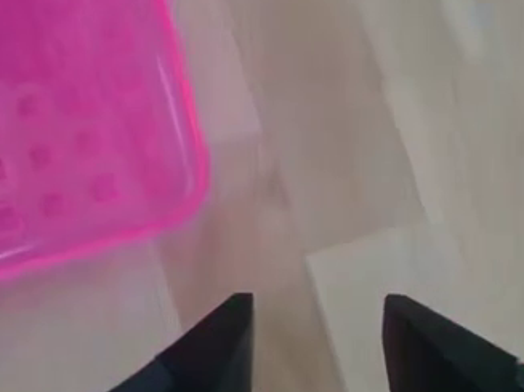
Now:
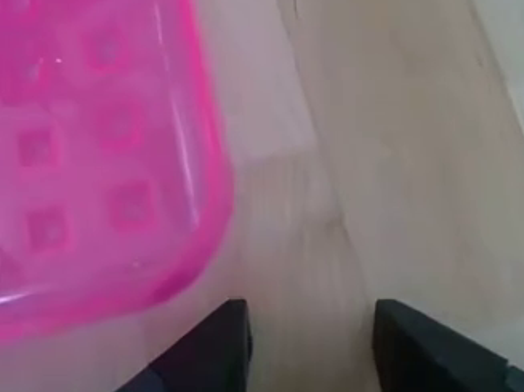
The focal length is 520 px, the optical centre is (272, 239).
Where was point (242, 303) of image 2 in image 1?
on the gripper
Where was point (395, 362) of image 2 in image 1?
on the gripper
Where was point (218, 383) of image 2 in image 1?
on the gripper
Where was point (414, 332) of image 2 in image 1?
on the gripper
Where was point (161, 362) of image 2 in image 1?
on the gripper
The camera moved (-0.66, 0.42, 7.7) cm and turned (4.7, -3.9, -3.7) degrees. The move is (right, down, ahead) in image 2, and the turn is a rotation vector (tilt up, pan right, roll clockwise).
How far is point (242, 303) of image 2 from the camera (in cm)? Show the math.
In image 1: it moves with the camera, so can't triangulate
Estimated depth: about 10.2 cm
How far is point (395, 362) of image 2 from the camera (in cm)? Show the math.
In image 1: it moves with the camera, so can't triangulate
Estimated depth: about 9.8 cm
